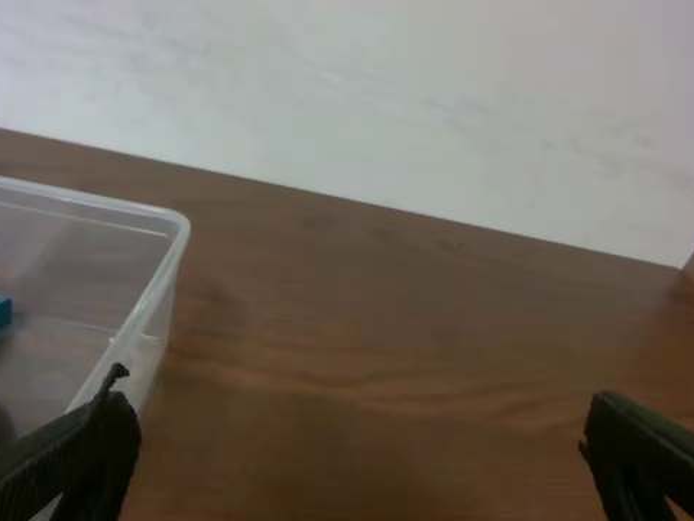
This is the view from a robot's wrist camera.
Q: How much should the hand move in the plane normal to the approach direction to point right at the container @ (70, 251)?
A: left by 0.186 m, down by 0.049 m
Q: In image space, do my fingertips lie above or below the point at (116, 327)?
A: below
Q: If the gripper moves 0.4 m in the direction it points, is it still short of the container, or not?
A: no
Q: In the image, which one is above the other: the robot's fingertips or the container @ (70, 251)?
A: the container @ (70, 251)
